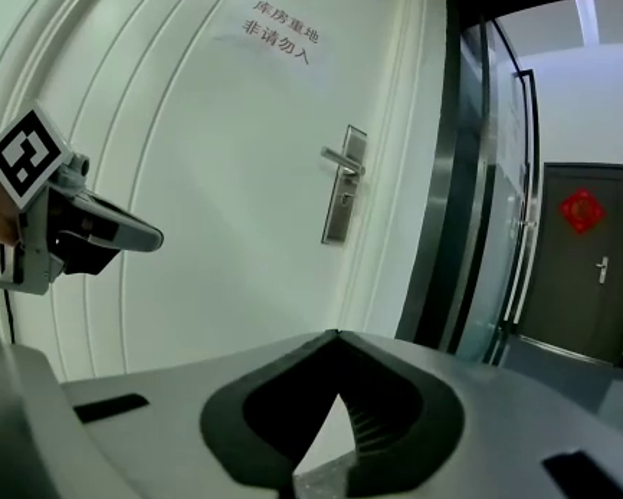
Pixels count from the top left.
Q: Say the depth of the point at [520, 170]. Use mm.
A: 829 mm or so.
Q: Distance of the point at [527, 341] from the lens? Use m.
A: About 1.806 m.
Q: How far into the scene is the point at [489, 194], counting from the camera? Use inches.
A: It's 24.7 in away.
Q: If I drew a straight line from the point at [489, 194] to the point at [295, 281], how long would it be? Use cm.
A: They're about 74.7 cm apart.
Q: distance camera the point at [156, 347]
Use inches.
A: 16.2 in.
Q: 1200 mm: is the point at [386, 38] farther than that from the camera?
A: No.
